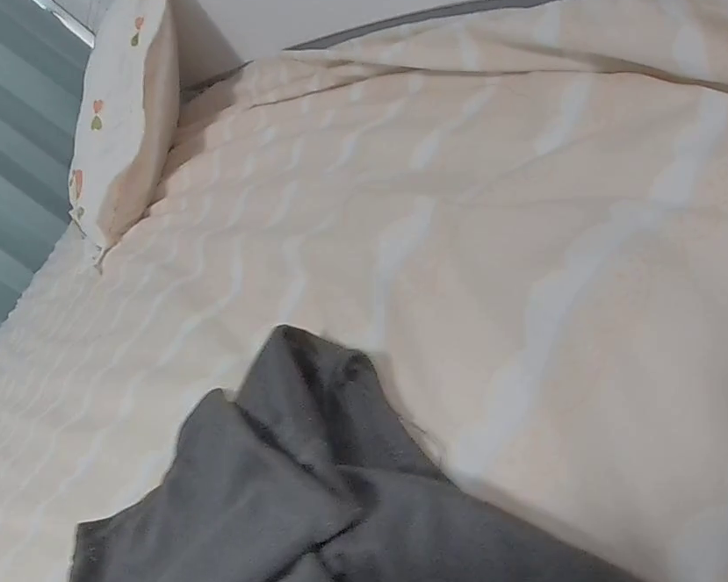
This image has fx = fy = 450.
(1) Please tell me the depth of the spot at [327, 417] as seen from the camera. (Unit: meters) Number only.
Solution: 0.172
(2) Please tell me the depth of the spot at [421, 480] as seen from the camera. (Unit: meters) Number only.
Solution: 0.138
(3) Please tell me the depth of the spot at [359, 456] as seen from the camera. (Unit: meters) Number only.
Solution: 0.160
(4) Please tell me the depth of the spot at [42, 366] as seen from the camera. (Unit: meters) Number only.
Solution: 0.493
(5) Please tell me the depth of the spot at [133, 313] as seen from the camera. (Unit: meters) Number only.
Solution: 0.395
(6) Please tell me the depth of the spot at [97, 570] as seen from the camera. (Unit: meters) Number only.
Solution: 0.174
